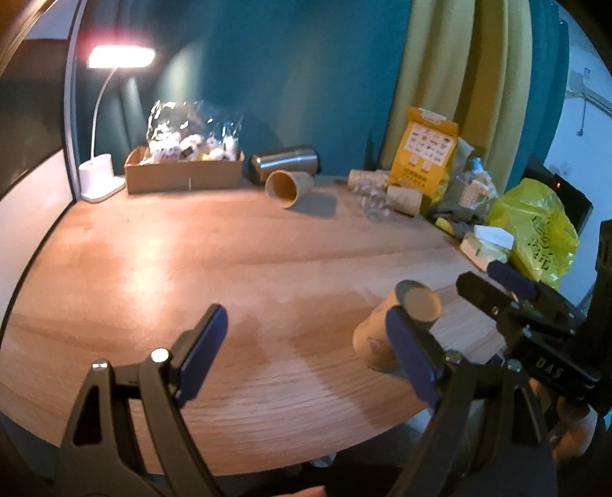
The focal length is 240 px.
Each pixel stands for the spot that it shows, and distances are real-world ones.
The distance separating pixel (457, 253) and pixel (184, 83) is roughly 27.7 in.
The segment joining pixel (269, 90) and pixel (293, 302) has a length of 18.9 in.
The z-distance from the camera to pixel (142, 260) is 10.3 in.
